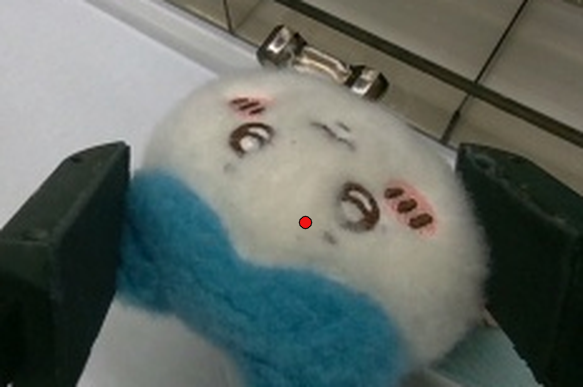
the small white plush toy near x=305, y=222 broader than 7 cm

No

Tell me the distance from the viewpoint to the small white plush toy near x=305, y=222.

7.0 cm

